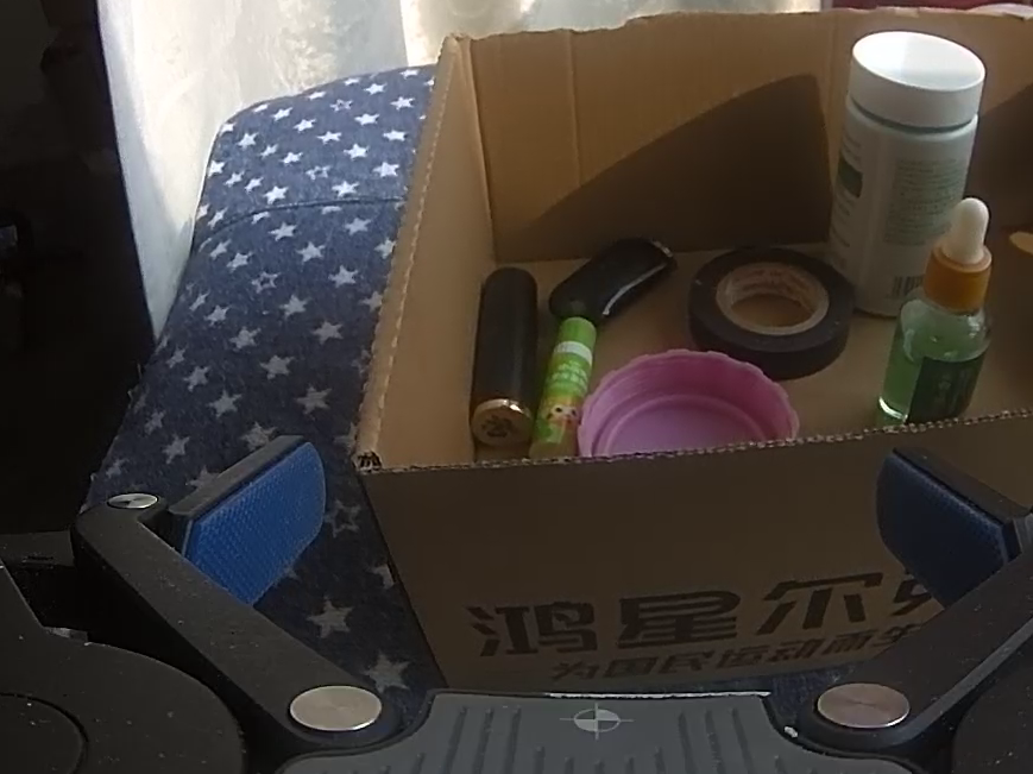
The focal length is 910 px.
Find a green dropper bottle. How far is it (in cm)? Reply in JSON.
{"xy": [938, 346], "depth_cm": 25.9}
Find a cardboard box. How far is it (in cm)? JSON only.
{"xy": [687, 131], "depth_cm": 34.4}
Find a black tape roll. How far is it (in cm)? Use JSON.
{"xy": [747, 276], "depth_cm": 34.8}
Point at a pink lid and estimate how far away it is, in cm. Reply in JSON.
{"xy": [680, 400], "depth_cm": 30.3}
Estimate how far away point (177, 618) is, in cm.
7.2
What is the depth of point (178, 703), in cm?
6.1
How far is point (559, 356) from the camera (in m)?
0.32
